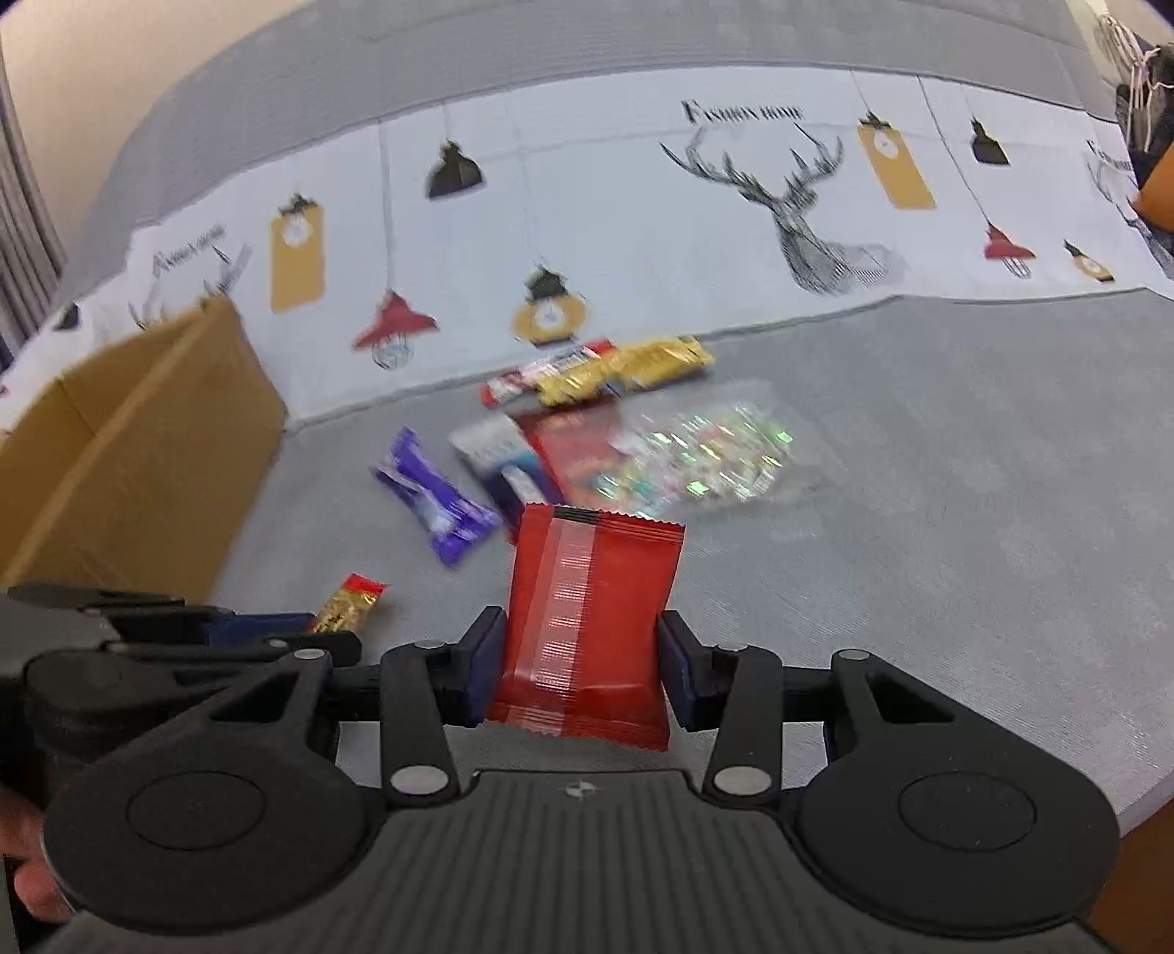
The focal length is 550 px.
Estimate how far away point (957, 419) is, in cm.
28.2
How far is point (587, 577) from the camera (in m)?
0.134
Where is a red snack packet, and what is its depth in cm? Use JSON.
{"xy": [588, 616], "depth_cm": 13.1}
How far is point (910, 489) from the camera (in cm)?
25.3
